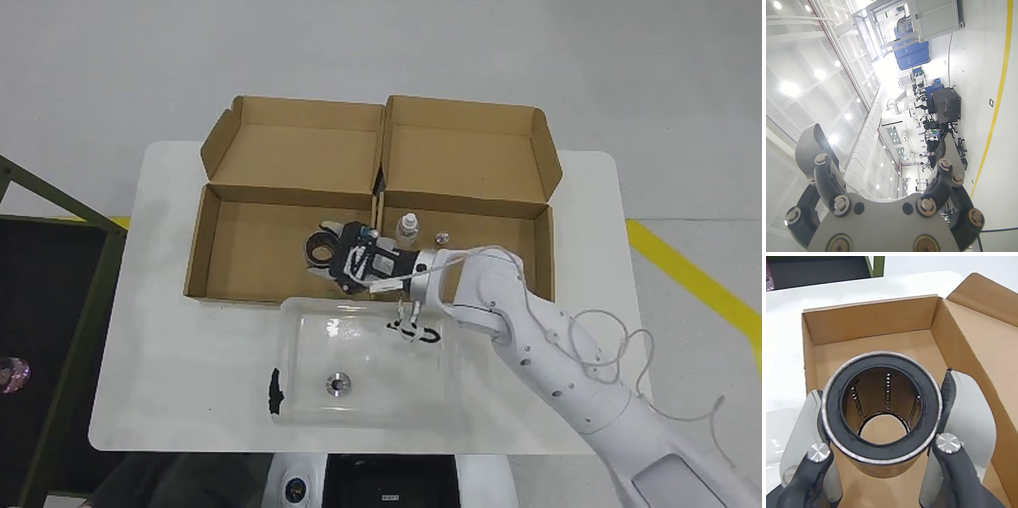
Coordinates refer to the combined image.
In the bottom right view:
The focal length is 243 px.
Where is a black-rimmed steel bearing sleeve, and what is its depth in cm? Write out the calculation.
Position in the image: (882, 453)
Endpoints: (843, 453), (920, 365)
Apparent size = √((920 − 843)² + (453 − 365)²) = 117 px
Physical size ≈ 5.1 cm
Depth = focal length × physical size ÷ apparent size = 243 × 5.1 ÷ 117 = 10.6 cm
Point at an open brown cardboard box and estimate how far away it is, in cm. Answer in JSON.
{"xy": [872, 326], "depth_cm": 39.3}
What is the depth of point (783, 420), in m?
0.228
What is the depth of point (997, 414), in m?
0.284
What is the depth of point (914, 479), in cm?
28.9
